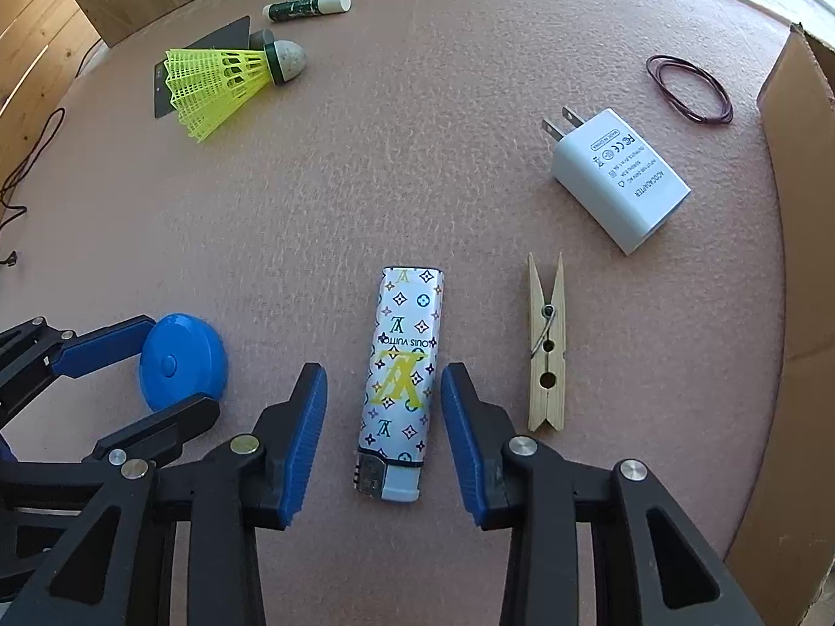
Find the distance between the wooden clothespin at (546,342) and the camera. Measure in mm. Use a full sentence.

The camera sees the wooden clothespin at (546,342) at a depth of 112 millimeters.

Is the yellow shuttlecock at (225,82) or is the patterned lighter at (404,378) the farther one from the camera? Use a full sentence.

Between the yellow shuttlecock at (225,82) and the patterned lighter at (404,378), the object deeper in the scene is the yellow shuttlecock.

Width of the patterned lighter at (404,378) please. Measure in mm. Use a full sentence.

The patterned lighter at (404,378) is roughly 22 millimeters across.

